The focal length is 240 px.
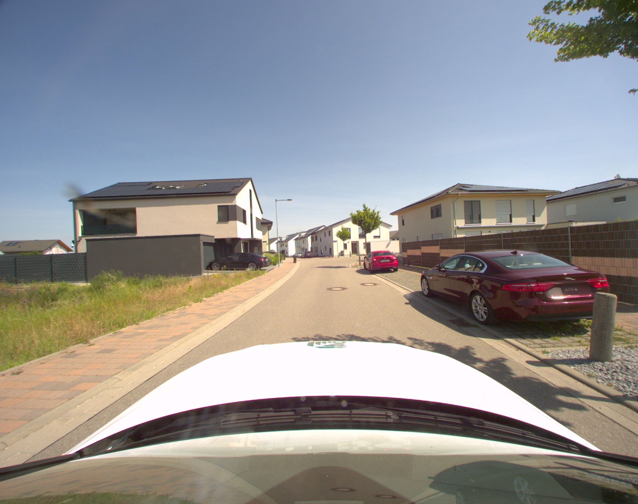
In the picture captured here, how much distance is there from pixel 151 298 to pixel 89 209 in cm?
1943

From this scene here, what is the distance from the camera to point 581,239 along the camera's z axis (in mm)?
6259

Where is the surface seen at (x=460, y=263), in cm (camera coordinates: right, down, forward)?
(335, 31, 582)

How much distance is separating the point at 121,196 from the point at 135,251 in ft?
20.4

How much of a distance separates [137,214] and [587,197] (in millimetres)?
44434

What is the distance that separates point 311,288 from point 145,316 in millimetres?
5706

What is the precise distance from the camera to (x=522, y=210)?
72.3 ft

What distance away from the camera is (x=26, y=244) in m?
64.7

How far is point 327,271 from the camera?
59.8 feet

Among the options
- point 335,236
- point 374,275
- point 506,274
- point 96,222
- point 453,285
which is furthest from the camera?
point 335,236

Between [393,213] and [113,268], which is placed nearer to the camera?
[113,268]

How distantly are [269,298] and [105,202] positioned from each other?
69.3 ft

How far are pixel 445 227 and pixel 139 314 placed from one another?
74.6 feet

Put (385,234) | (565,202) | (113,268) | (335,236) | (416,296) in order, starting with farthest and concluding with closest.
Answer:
(385,234)
(335,236)
(565,202)
(113,268)
(416,296)

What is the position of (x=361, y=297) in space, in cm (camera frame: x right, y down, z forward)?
(126, 153, 791)

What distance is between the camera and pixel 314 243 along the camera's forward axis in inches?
2476

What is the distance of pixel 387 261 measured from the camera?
48.7 feet

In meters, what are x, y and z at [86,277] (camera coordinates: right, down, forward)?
(-17.34, 1.97, 17.47)

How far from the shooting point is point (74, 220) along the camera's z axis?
1995 centimetres

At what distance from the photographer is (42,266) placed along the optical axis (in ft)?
57.3

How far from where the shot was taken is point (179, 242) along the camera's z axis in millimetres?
17739

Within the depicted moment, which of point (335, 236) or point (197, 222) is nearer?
point (197, 222)

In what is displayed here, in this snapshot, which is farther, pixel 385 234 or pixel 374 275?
pixel 385 234
